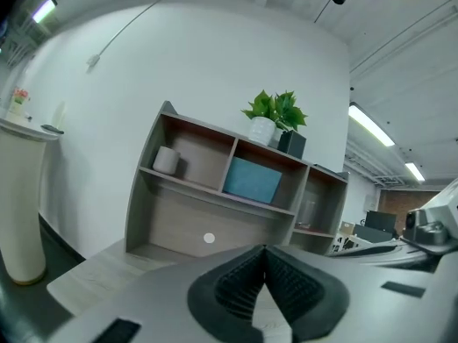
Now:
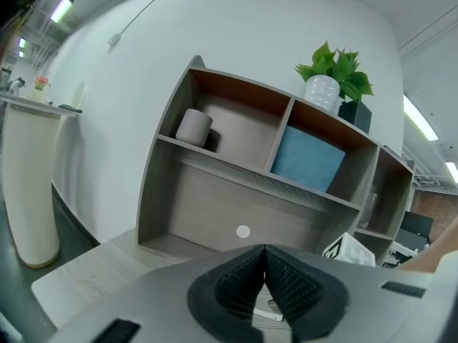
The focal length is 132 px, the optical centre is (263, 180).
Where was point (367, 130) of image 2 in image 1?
[299, 154]
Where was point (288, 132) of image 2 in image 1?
[235, 162]
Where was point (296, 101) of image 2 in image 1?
[239, 140]
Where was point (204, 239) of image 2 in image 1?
[179, 247]
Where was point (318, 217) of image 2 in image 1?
[268, 222]
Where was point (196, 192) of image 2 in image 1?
[170, 209]
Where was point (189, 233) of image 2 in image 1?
[166, 242]
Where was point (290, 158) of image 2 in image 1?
[239, 180]
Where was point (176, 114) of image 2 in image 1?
[153, 149]
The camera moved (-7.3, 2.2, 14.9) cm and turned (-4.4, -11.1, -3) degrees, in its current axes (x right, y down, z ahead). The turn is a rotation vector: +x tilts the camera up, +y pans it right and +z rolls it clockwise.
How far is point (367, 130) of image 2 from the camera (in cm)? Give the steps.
Same point in image 1: (299, 154)
Lens distortion: too large to triangulate
Depth: about 35.5 cm
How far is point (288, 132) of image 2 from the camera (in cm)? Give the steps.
Same point in image 1: (235, 162)
Lens distortion: small
Without the rotation = (235, 162) rotated by (4.4, 11.1, 3) degrees = (262, 151)
Parallax in x = 262 - 288 = -26 px
Pixels from centre = 262 - 263 = -1 px
Depth = (focal length * move right - pixels from centre * move ahead) / parallax = (132 * (-7.3) - (-1) * 14.9) / (-26) = (-963.6 - (-14.9)) / (-26) = -948.7 / (-26) = 36.5 cm
